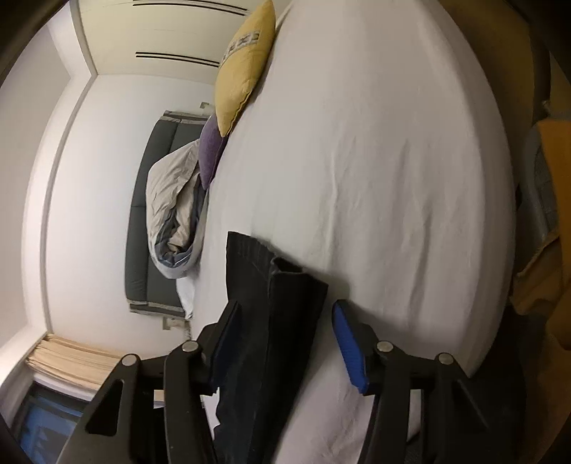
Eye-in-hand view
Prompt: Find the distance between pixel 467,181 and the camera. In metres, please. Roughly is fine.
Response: 0.07 metres.

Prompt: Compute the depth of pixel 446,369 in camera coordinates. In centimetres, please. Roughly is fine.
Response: 6 centimetres.

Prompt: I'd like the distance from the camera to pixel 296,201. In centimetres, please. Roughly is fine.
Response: 21 centimetres.

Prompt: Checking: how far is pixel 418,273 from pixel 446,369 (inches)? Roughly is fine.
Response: 2 inches.

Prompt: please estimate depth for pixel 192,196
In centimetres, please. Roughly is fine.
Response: 112 centimetres.

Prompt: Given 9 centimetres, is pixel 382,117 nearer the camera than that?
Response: No.

